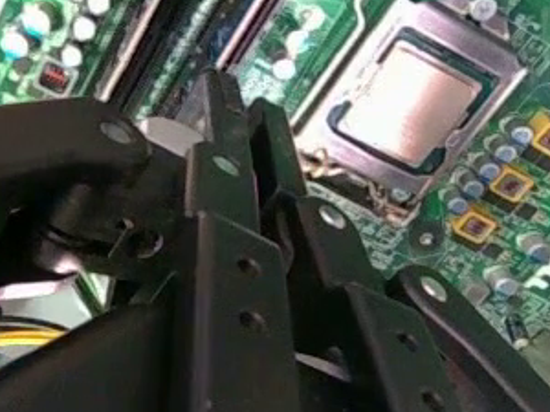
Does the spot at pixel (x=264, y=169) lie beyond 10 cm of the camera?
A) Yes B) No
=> A)
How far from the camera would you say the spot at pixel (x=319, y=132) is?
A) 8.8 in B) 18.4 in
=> A)
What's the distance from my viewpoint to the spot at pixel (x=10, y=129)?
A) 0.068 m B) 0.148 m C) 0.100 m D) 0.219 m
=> C)
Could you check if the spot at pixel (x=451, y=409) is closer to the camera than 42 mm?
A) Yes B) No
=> B)
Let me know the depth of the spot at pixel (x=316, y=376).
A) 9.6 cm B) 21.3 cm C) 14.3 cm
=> A)
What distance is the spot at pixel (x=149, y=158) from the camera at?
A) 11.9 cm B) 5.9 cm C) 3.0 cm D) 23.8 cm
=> A)
